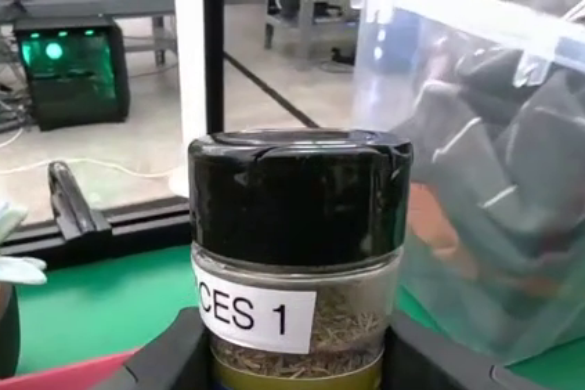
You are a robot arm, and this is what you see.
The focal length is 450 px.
**Question:** Locate a black-lidded round spice jar with one point. Answer "N/A" if you can't see it.
**Answer:** (x=298, y=263)

